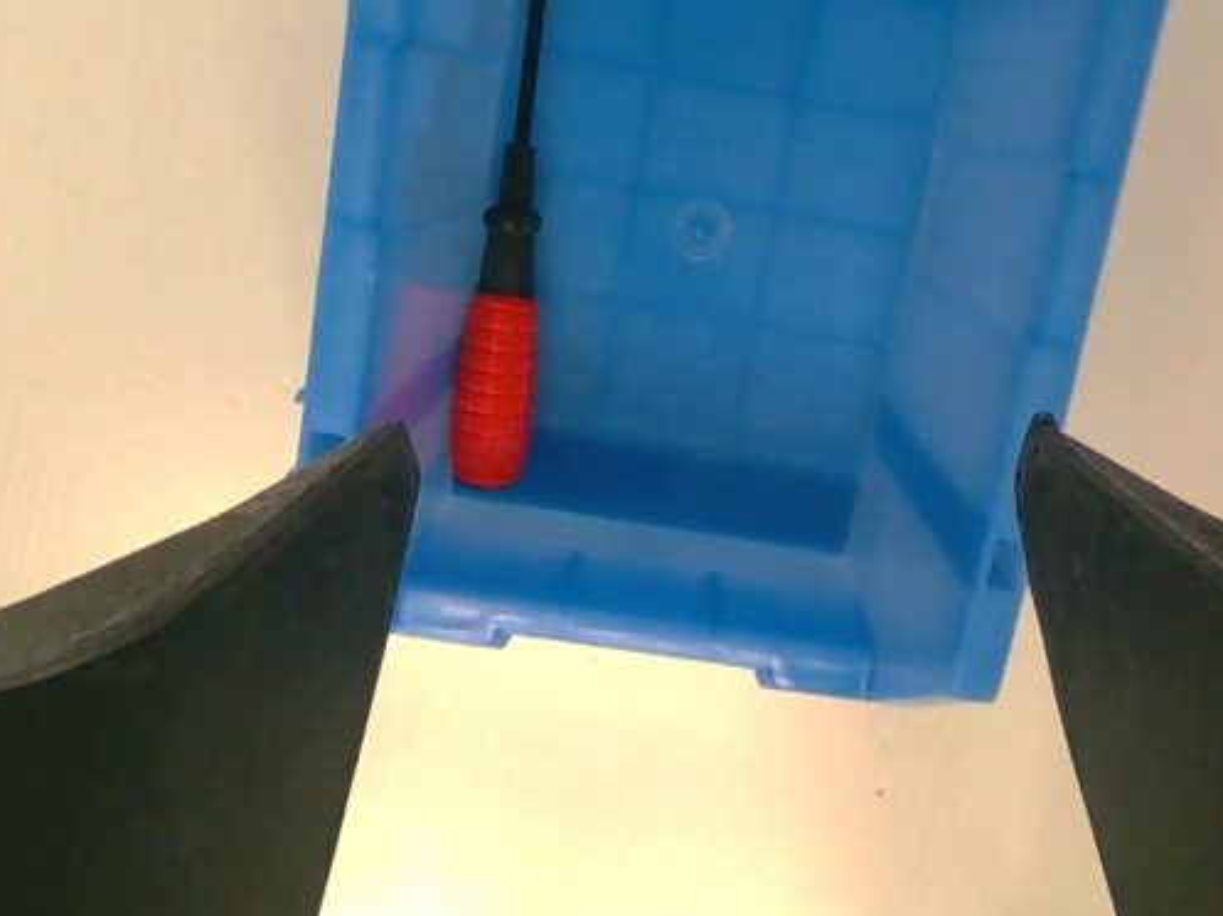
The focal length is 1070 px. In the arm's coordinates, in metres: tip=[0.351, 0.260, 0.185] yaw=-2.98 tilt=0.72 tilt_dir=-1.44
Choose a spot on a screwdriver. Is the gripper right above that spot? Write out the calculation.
Screwdriver: at (500, 323)
Going straight down, the gripper lands at: (705, 292)
Offset right in the picture ~ -0.059 m
Offset up in the picture ~ -0.007 m
Picture right, in the arm's axes = (cos(yaw), sin(yaw)) = (cos(-2.98), sin(-2.98)) = (-0.987, -0.161)
Picture up, in the arm's axes = (-sin(yaw), cos(yaw)) = (0.161, -0.987)
Move = offset right * picture right + offset up * picture up = -0.059 * (-0.987, -0.161) + (-0.007) * (0.161, -0.987) = (0.057, 0.016) m
Goal = tip + move = (0.351, 0.260) + (0.057, 0.016) = (0.408, 0.276) m
Distance to move = sqrt(0.057**2 + 0.016**2) = 0.059 m
Lined up (within 0.02 m)? 0.059 >= 0.02, so no
